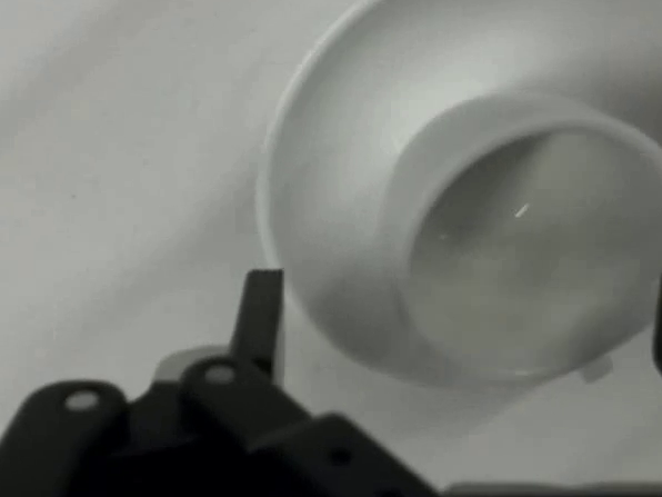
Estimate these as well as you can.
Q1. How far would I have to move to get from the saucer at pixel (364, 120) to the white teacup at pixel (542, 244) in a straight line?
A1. Approx. 6.0 cm.

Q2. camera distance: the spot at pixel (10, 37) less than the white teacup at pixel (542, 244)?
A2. Yes.

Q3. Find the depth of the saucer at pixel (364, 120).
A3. Approx. 20.2 cm.

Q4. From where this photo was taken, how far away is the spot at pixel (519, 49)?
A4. Approx. 19.7 cm.

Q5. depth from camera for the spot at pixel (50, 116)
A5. Approx. 19.9 cm.

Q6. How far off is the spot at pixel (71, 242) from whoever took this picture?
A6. Approx. 21.6 cm.

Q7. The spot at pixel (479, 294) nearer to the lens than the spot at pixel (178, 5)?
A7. No.

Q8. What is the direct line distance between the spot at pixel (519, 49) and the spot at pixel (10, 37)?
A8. Approx. 12.2 cm.

